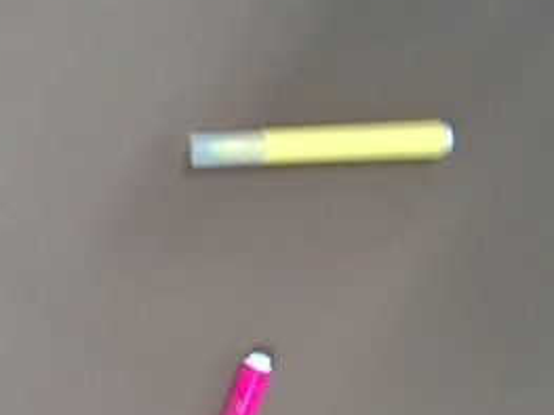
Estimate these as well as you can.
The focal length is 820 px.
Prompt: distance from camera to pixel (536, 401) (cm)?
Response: approx. 47.1 centimeters

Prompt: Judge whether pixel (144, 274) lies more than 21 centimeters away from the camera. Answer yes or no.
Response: yes

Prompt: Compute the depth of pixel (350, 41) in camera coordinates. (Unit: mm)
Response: approx. 416 millimeters

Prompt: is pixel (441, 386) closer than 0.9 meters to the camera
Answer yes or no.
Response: yes

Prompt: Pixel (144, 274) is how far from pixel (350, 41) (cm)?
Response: approx. 15.2 centimeters

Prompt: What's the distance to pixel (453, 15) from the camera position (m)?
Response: approx. 0.429 meters

